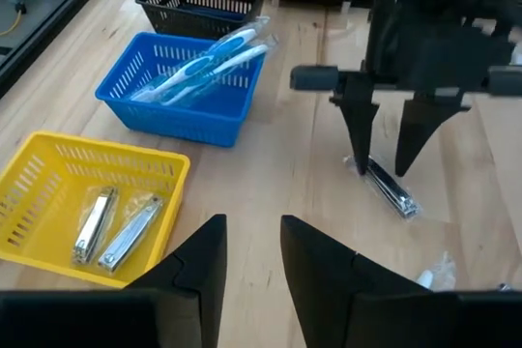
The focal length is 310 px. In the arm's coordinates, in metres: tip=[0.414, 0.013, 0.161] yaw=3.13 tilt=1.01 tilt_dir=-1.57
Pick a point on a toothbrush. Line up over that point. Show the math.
Toothbrush: pixel (240, 39)
Where the gripper would land: (246, 334)
Gap right in the image ≈ 0.002 m
Gap up in the image ≈ 0.264 m
Image right, in the arm's axes = (cos(yaw), sin(yaw)) = (cos(3.13), sin(3.13)) = (-1.000, 0.012)
Image up, in the arm's axes = (-sin(yaw), cos(yaw)) = (-0.012, -1.000)
Move = gap right * image right + gap up * image up = 0.002 * (-1.000, 0.012) + 0.264 * (-0.012, -1.000) = (-0.005, -0.264) m
New position = tip + move = (0.414, 0.013) + (-0.005, -0.264) = (0.409, -0.251) m
Distance to move = sqrt((-0.005)^2 + (-0.264)^2) = 0.264 m
Lined up to begin with (within 0.02 m)? 0.264 >= 0.02, so no
